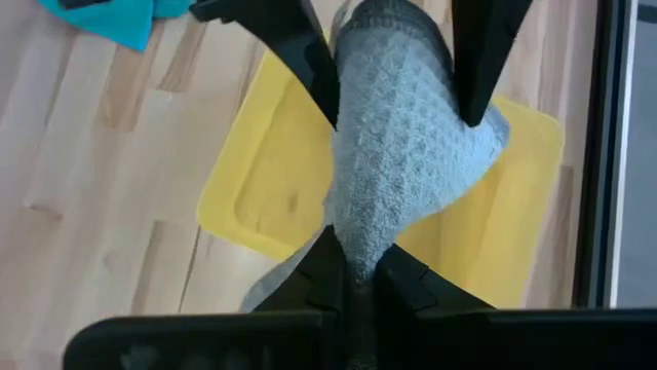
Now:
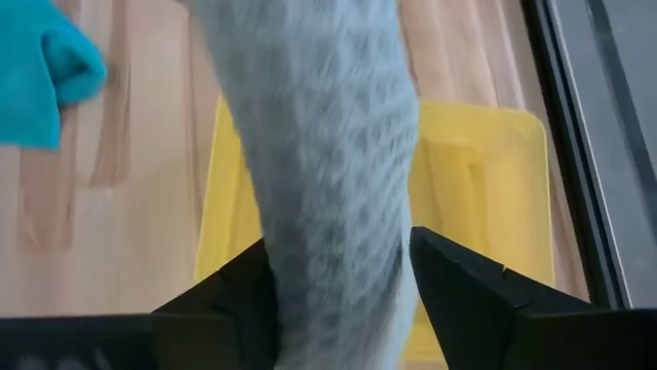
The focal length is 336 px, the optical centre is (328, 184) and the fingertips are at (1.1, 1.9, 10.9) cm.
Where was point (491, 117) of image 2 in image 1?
[525, 117]
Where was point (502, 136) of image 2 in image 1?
[528, 139]
